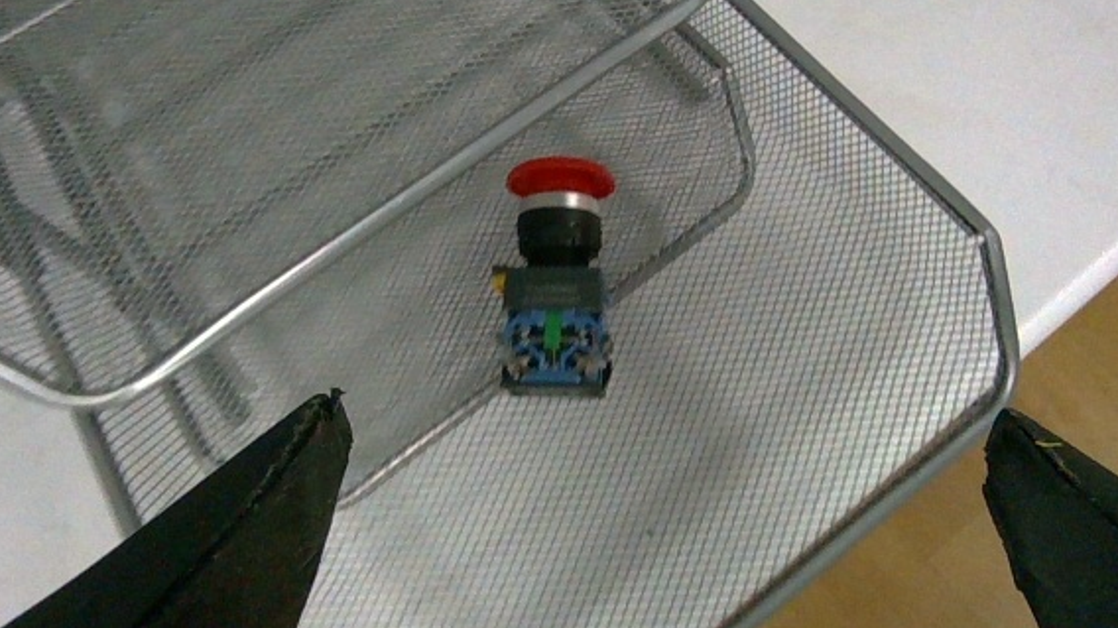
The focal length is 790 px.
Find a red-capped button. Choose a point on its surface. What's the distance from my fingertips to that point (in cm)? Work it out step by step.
Where the fingertips would meet: pixel (651, 401), depth ≈ 10.2 cm
Red-capped button: pixel (554, 174), depth ≈ 28.4 cm
Ahead = object depth − fingertip depth = 28.4 − 10.2 = 18.2 cm
Right of the fingertips ≈ -1.9 cm
Down from the fingertips ≈ -4.4 cm
Distance = √(ahead² + right² + down²) = √(18.2² + (-1.9)² + (-4.4)²) = 18.8 cm
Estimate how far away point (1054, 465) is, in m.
0.09
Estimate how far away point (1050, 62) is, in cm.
38.3
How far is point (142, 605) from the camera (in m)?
0.07
